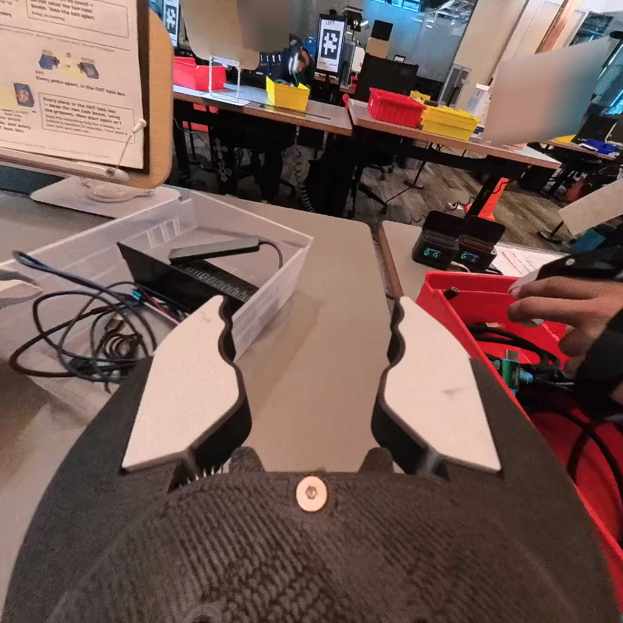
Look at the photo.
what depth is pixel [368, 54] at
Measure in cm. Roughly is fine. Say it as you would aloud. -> Two hundred eight centimetres.
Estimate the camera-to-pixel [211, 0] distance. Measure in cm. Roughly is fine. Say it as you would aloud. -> One hundred fifteen centimetres.
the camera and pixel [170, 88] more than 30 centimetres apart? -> Yes.
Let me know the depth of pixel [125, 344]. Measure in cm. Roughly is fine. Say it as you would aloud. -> Thirty-one centimetres.
